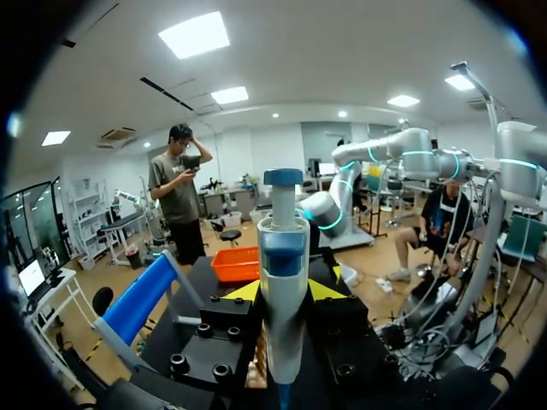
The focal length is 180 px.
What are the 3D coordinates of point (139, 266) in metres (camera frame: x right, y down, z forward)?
(-2.353, 0.859, 2.214)

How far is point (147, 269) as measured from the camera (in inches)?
12.27

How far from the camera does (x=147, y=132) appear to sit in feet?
10.201

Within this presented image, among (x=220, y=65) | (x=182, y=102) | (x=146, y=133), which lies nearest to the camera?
(x=220, y=65)

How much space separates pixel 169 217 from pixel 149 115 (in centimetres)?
256.3

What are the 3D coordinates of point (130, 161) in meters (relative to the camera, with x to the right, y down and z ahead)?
(-4.735, -1.621, 3.986)

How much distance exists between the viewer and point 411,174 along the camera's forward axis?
511mm

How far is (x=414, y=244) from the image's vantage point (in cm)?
147.8

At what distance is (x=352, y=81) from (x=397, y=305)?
3337 millimetres

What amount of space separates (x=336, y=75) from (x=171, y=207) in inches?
116.45

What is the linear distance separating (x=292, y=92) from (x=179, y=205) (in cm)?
293.2

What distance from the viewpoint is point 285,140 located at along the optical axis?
515.1cm

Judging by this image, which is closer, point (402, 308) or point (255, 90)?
point (402, 308)

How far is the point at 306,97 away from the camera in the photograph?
10.667 ft

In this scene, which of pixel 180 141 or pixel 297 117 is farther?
pixel 297 117

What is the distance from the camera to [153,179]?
1179mm

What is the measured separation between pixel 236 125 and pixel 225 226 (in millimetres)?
2834

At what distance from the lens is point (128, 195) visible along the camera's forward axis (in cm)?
199.6

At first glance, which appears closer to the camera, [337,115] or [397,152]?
[397,152]

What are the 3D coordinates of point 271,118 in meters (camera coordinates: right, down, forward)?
(-0.300, -2.531, 4.329)

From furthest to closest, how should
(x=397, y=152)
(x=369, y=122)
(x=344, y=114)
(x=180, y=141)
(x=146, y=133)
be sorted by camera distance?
(x=369, y=122) → (x=344, y=114) → (x=146, y=133) → (x=180, y=141) → (x=397, y=152)

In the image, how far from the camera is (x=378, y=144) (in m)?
0.615

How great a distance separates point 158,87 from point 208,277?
8.449ft
